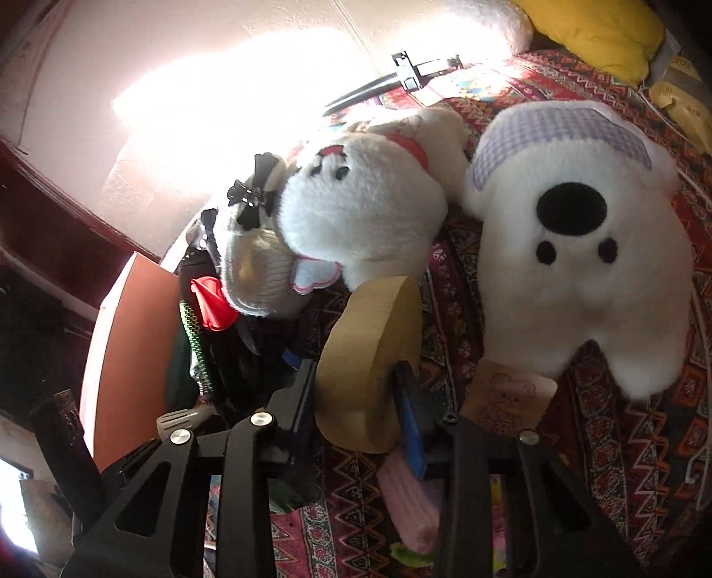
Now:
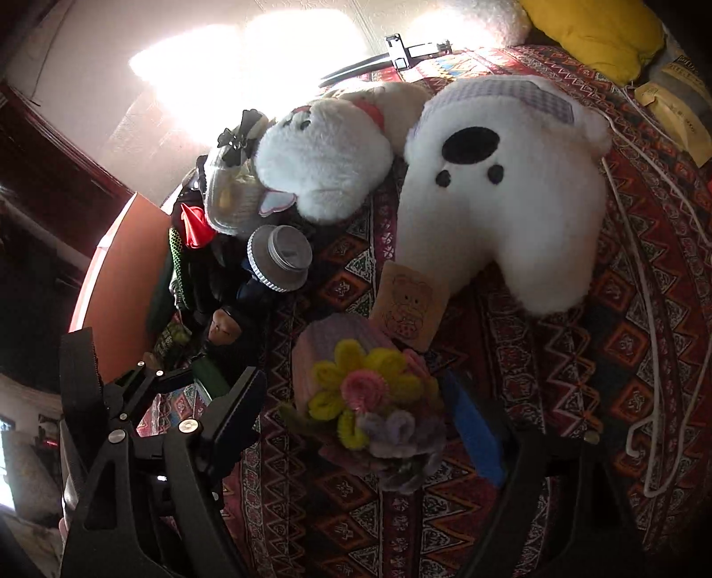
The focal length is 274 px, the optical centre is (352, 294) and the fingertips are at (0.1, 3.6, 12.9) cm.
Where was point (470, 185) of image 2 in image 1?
[581, 264]
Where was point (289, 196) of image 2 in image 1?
[331, 266]
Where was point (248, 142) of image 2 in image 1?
[266, 196]
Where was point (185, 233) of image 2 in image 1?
[201, 311]
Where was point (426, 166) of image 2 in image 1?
[518, 234]
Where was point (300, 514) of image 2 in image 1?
out of view
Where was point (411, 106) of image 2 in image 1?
[455, 139]
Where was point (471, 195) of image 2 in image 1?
[584, 278]
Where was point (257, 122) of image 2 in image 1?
[275, 169]
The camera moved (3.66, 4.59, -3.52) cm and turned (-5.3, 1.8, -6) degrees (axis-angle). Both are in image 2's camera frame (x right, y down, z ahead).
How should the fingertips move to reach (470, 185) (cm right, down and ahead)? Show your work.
In image 1: (581, 264)
Lens distortion: too large to triangulate
Estimated depth ≈ 12.5 cm
Right of the camera ≈ 6.1 cm
Down from the camera ≈ -5.6 cm
Offset = (right, down, depth) - fingertips = (6.1, -5.6, 12.5) - (0.1, 3.6, 12.9) = (6.0, -9.2, -0.4) cm
Between the fingers? no
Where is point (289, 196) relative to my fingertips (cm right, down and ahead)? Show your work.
In image 1: (331, 266)
Lens distortion: too large to triangulate
Estimated depth ≈ 22.0 cm
Right of the camera ≈ -5.3 cm
Down from the camera ≈ -8.4 cm
Offset = (right, down, depth) - fingertips = (-5.3, -8.4, 22.0) - (0.1, 3.6, 12.9) = (-5.4, -12.0, 9.1) cm
Between the fingers? no
